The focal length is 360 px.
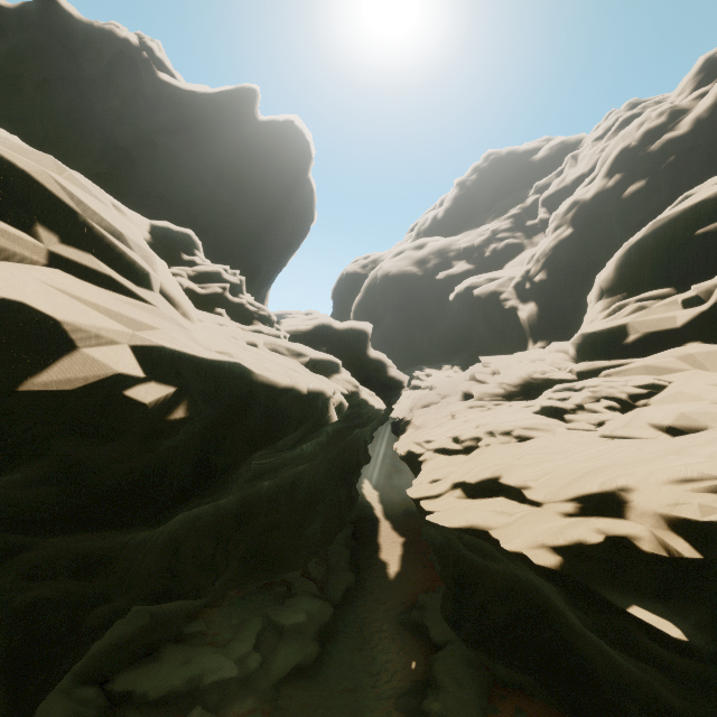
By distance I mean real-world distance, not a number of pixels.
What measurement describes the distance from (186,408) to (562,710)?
54.8 ft

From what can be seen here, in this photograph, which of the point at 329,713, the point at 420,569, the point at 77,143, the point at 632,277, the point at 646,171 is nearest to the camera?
the point at 329,713

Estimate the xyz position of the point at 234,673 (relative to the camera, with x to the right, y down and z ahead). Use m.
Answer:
(-4.69, 11.94, 13.57)

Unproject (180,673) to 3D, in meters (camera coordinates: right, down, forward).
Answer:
(-6.54, 11.62, 13.21)

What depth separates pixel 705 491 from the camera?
5336 mm

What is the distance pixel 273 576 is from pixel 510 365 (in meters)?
18.8

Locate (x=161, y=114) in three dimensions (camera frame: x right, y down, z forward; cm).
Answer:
(-1732, -2146, 3158)

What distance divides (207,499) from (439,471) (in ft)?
27.7

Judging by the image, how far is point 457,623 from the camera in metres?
13.8

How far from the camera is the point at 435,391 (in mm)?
34438

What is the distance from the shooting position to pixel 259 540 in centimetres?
1498

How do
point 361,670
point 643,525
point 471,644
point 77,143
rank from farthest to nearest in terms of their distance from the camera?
point 77,143, point 361,670, point 471,644, point 643,525

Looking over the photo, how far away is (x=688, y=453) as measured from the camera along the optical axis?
7.86m

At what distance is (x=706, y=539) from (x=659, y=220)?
66.4ft

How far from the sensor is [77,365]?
9.88ft

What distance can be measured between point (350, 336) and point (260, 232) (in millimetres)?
17462

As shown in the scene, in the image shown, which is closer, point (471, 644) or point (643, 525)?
point (643, 525)

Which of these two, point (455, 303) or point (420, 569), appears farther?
point (455, 303)

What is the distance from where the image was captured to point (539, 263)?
136 ft

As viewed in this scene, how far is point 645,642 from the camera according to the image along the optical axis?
19.2 ft

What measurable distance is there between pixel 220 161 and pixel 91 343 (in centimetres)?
3732

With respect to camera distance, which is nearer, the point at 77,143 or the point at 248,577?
the point at 248,577

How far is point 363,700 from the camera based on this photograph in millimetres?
15289
